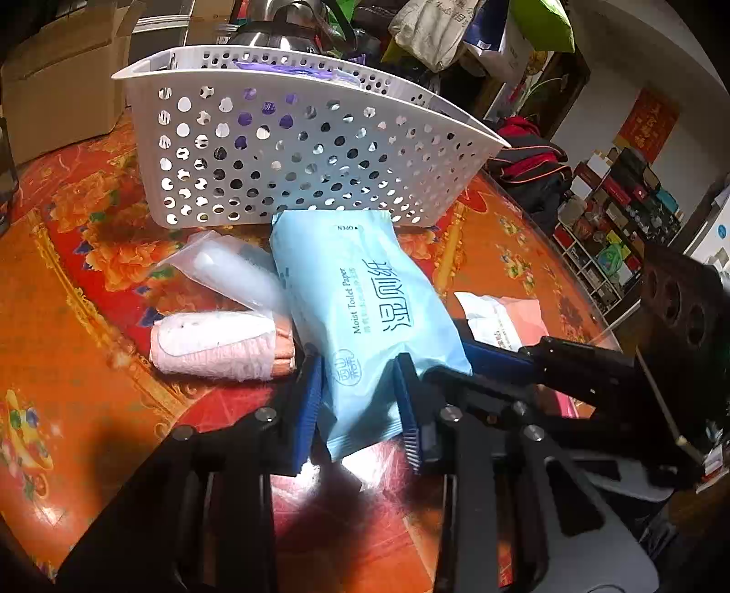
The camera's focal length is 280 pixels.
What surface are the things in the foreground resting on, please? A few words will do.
A shiny orange-red floral tabletop

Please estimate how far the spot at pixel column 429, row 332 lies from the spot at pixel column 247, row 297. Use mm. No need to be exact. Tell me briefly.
I get 99mm.

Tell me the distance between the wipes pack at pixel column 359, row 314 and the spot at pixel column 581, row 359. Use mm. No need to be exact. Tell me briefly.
Estimated: 133mm.

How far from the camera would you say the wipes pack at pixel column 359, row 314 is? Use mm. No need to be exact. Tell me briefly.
It's about 131mm away.

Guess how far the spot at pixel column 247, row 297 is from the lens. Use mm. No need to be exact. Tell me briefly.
I'd estimate 146mm.

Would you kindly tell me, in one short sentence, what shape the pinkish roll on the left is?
It is roughly cylindrical.

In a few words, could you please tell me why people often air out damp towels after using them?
To prevent mildew and musty smells

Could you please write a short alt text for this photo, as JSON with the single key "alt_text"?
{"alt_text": "A black gripper around a light blue pack of moist toilet paper on a patterned table, with a white perforated basket behind it."}

